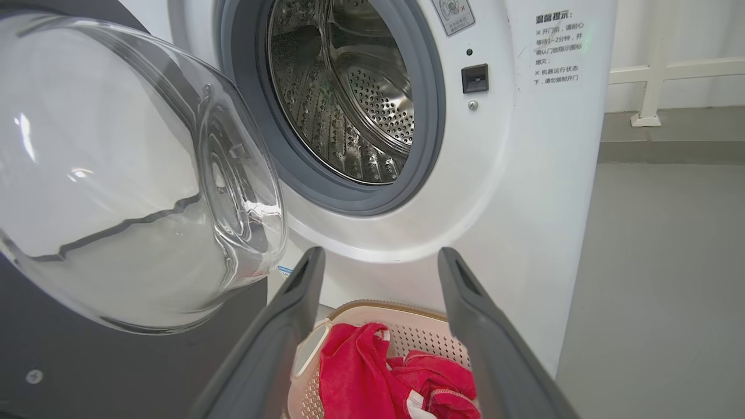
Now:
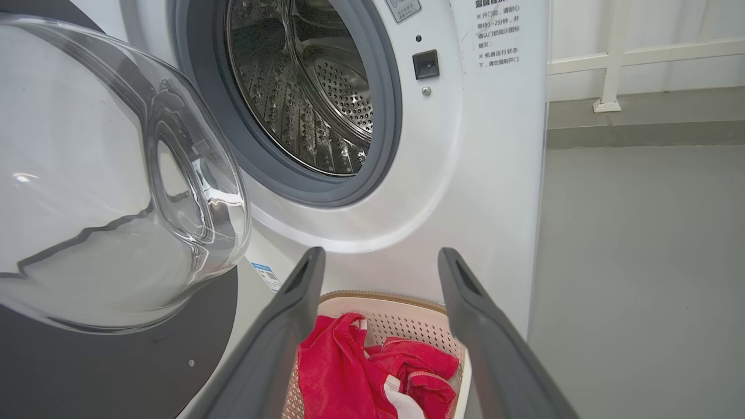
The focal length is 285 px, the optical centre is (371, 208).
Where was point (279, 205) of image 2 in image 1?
[309, 210]
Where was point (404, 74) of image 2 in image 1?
[450, 86]
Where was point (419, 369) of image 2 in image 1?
[443, 386]
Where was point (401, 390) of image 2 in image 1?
[424, 406]
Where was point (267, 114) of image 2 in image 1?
[300, 119]
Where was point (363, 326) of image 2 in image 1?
[386, 337]
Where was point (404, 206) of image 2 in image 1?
[438, 219]
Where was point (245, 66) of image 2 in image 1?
[282, 71]
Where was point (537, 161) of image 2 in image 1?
[589, 182]
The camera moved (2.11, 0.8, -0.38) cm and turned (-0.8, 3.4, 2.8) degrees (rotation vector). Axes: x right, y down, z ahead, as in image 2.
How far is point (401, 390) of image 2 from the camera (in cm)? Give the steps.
Match in image 1: (424, 406)
Lens distortion: small
With the camera's turn undone = (424, 406) rotated by (0.8, -3.4, -2.8) degrees = (416, 396)
Shift in x = 416 - 401 = 15 px
Pixels from centre = 416 - 371 = 45 px
Depth = (focal length · move right - pixels from centre · move ahead) / shift = (285 · 2.11 - 45 · (-0.38)) / 15 = (601.35 - (-17.1)) / 15 = 618.45 / 15 = 41.2 cm
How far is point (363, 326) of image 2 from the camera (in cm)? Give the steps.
Match in image 1: (386, 337)
Lens distortion: small
With the camera's turn undone = (386, 337) rotated by (0.8, -3.4, -2.8) degrees = (375, 332)
Shift in x = 375 - 363 = 12 px
Pixels from centre = 375 - 371 = 4 px
Depth = (focal length · move right - pixels from centre · move ahead) / shift = (285 · 2.11 - 4 · (-0.38)) / 12 = (601.35 - (-1.52)) / 12 = 602.87 / 12 = 50.2 cm
